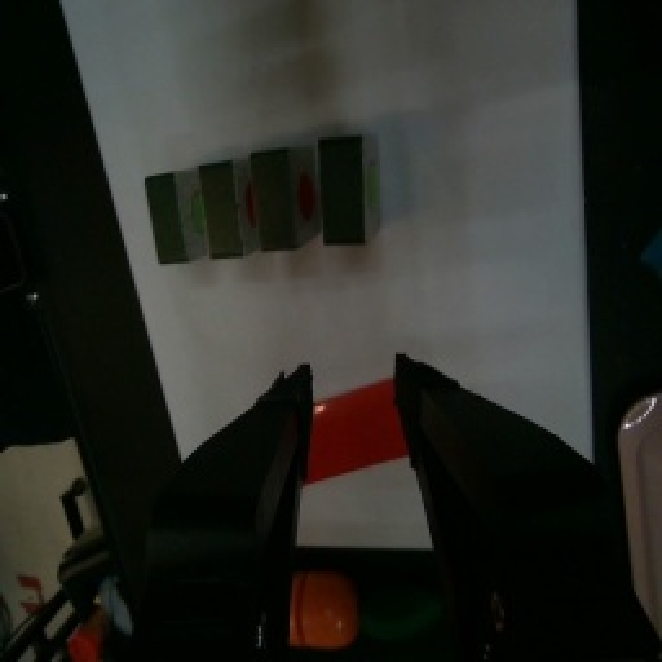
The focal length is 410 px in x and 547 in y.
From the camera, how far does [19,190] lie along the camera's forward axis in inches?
10.64

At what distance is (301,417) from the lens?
0.124 meters

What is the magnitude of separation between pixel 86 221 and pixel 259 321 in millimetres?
128

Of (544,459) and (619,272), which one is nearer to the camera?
(544,459)

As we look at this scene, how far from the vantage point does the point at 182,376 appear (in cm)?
27.4

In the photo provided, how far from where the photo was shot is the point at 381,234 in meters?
0.217

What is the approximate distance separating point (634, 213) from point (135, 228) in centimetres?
27.4

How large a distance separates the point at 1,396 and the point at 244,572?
1.182 ft

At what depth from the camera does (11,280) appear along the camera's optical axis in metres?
0.292

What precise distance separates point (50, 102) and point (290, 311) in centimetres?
17.9

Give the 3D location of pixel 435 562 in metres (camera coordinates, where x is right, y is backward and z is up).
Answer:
(0.066, -0.259, -0.111)

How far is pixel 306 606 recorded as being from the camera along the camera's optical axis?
0.273 m

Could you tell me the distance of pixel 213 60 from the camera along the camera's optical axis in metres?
0.216

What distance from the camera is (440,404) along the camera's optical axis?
10.3 centimetres

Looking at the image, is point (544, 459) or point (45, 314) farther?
point (45, 314)

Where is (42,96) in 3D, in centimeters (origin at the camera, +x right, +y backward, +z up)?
(-18.1, -24.8, 10.9)

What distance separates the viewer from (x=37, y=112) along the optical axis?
0.827 ft

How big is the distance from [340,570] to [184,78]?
25.3cm

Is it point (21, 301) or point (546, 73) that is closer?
point (546, 73)

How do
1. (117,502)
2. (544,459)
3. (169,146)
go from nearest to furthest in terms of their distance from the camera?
(544,459) → (169,146) → (117,502)

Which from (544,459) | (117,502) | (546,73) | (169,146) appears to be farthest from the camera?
(117,502)

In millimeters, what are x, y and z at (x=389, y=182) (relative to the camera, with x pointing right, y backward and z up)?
(29, -209, 58)

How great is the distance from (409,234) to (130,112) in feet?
0.562
